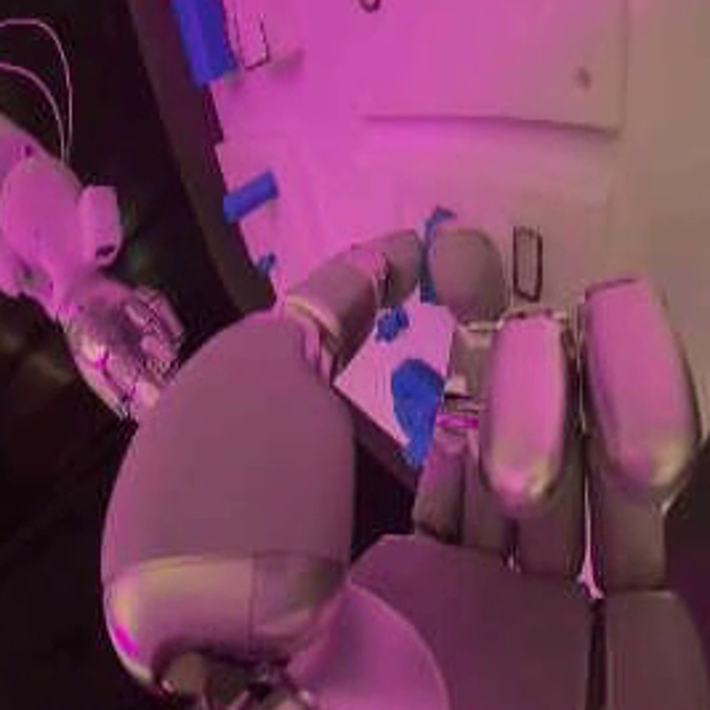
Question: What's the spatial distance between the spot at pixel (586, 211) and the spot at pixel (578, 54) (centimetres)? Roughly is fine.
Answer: 4

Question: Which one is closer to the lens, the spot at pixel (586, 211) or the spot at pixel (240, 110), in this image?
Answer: spot at pixel (586, 211)

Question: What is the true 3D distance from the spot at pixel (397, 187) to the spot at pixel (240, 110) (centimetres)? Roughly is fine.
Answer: 18

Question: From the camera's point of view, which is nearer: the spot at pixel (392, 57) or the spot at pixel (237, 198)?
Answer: spot at pixel (392, 57)

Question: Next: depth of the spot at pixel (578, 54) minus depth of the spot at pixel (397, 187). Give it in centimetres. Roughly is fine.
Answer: -9

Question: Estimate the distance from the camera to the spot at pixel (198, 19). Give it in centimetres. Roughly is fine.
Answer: 19

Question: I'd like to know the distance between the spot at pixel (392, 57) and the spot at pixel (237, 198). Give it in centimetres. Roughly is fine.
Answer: 14

